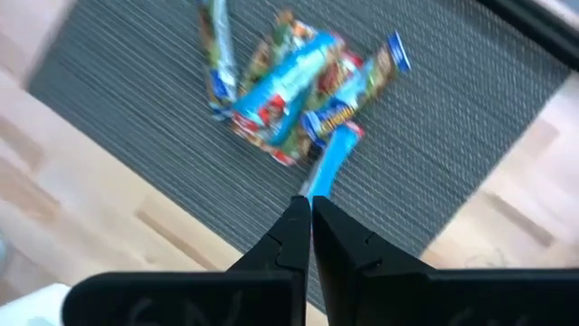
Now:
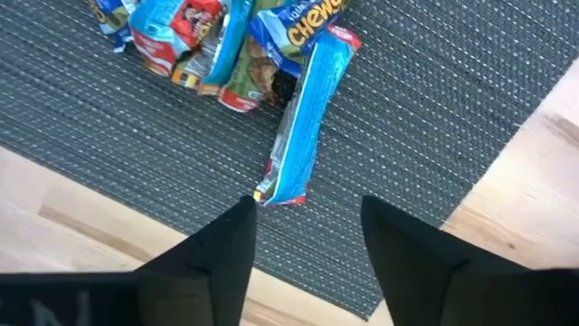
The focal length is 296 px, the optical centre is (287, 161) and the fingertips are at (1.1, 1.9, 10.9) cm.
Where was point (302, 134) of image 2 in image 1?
[321, 182]
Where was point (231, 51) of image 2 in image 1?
[286, 128]
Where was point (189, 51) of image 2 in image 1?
[264, 126]
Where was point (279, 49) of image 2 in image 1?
[315, 132]
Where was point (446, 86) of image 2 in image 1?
[418, 166]
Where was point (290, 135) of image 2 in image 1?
[314, 182]
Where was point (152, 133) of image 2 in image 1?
[224, 171]
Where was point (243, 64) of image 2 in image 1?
[292, 137]
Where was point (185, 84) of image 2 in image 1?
[255, 144]
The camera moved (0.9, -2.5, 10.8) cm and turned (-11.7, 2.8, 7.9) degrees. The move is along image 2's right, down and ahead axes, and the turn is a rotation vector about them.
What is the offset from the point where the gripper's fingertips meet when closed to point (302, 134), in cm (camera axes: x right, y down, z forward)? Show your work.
Same point in image 1: (321, 182)
Lens distortion: small
Corrected for the turn = (321, 182) rotated by (11.7, -2.8, -7.9) degrees = (305, 118)
Disparity in y = 118 - 134 = -16 px
Pixels from centre = 118 - 161 = -43 px
Depth = (focal length * move down - pixels from centre * move ahead) / disparity = (296 * (-2.5) - (-43) * 10.8) / (-16) = (-740 - (-464.4)) / (-16) = -275.6 / (-16) = 17.2 cm
Right of the camera = (x - centre x) * depth / focal length = (302 - 287) * 17.2 / 296 = 0.9 cm
Down from the camera = (y - centre y) * depth / focal length = (134 - 161) * 17.2 / 296 = -1.6 cm
Offset = (right, down, depth) - fingertips = (0.9, -1.6, 17.2) - (1.1, 1.9, 10.9) = (-0.2, -3.5, 6.3) cm
Between the fingers? no
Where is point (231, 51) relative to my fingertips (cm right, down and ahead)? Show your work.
Same point in image 1: (286, 128)
Lens distortion: small
Corrected for the turn = (286, 128) rotated by (11.7, -2.8, -7.9) degrees = (262, 66)
Disparity in x = 262 - 231 = 31 px
Pixels from centre = 262 - 287 = -25 px
Depth = (focal length * move right - pixels from centre * move ahead) / disparity = (296 * 0.9 - (-25) * 10.8) / 31 = (266.4 - (-270)) / 31 = 536.4 / 31 = 17.3 cm
Right of the camera = (x - centre x) * depth / focal length = (231 - 287) * 17.3 / 296 = -3.3 cm
Down from the camera = (y - centre y) * depth / focal length = (51 - 161) * 17.3 / 296 = -6.4 cm
Offset = (right, down, depth) - fingertips = (-3.3, -6.4, 17.3) - (1.1, 1.9, 10.9) = (-4.4, -8.3, 6.4) cm
Between the fingers? no
